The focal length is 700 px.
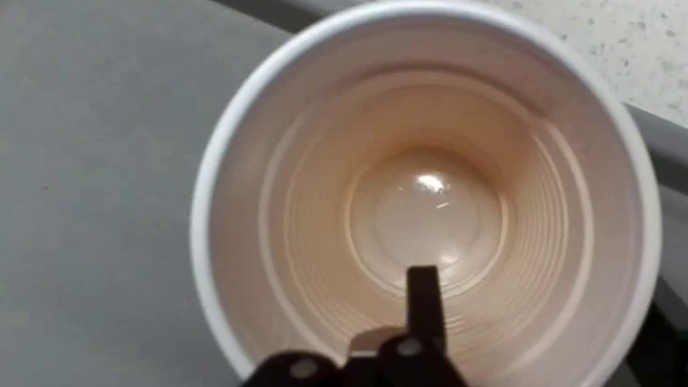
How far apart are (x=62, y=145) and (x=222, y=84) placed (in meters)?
0.065

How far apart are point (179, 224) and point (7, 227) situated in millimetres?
67

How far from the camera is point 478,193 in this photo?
23.0 cm

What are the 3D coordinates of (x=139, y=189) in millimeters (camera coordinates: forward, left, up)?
(271, 76, 1)

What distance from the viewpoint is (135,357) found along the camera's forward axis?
28.1cm

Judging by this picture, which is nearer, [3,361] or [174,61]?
[174,61]

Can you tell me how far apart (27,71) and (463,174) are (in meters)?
0.164

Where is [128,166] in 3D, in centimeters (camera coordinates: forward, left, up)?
(27.0, 8.0, 1.0)

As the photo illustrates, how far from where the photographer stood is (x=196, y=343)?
10.89 inches

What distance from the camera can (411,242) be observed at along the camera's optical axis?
0.237 metres

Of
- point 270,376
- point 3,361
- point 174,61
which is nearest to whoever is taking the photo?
point 270,376

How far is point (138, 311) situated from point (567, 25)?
19.4 centimetres

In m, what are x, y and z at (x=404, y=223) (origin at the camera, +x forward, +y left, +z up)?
(0.236, -0.021, -0.010)

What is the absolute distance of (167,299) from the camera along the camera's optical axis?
276 millimetres

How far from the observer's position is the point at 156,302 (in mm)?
276

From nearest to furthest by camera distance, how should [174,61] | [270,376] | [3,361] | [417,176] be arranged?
[270,376]
[417,176]
[174,61]
[3,361]

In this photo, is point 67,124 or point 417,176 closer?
point 417,176

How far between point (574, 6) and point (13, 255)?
0.753 ft

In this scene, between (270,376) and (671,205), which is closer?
(270,376)

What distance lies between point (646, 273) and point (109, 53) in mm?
205

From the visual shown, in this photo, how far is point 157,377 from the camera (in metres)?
0.281

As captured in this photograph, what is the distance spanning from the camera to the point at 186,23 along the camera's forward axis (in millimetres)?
260

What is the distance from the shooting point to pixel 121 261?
0.276 m
